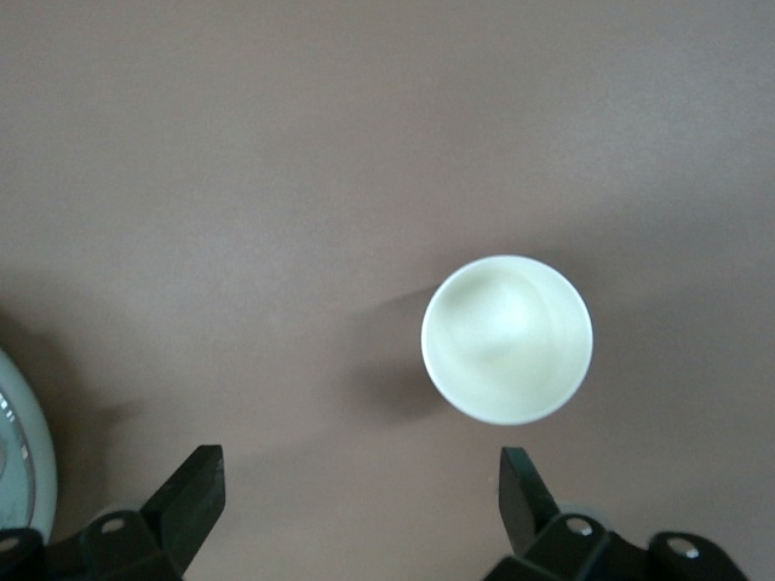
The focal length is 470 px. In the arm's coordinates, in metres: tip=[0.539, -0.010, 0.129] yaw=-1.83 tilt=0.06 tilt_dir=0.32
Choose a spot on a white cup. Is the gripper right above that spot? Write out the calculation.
White cup: pixel (506, 326)
Spot straight below the gripper: (382, 386)
Offset right in the image ~ 0.076 m
Offset up in the image ~ 0.037 m
Image right, in the arm's axes = (cos(yaw), sin(yaw)) = (cos(-1.83), sin(-1.83)) = (-0.256, -0.967)
Image up, in the arm's axes = (-sin(yaw), cos(yaw)) = (0.967, -0.256)
Move = offset right * image right + offset up * image up = 0.076 * (-0.256, -0.967) + 0.037 * (0.967, -0.256) = (0.016, -0.083) m
New position = tip + move = (0.539, -0.010) + (0.016, -0.083) = (0.555, -0.093) m
Distance to move = sqrt(0.016**2 + (-0.083)**2) = 0.085 m
Lined up (within 0.02 m)? 0.085 >= 0.02, so no
